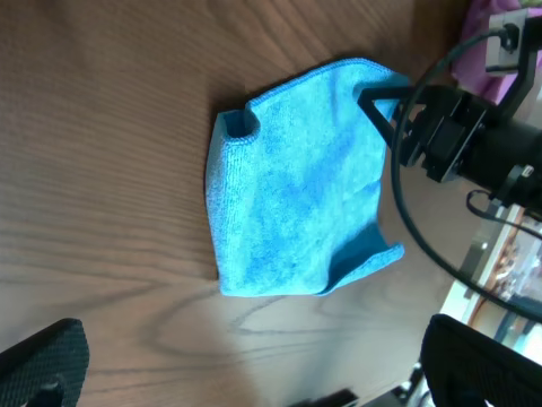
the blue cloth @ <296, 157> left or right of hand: right
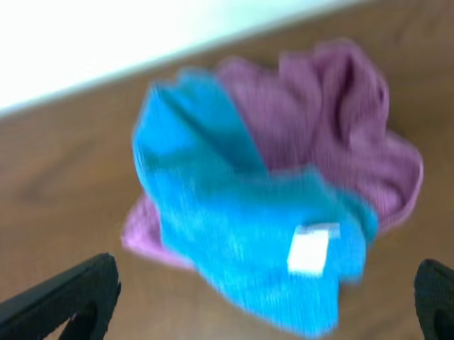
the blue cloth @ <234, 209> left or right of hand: left
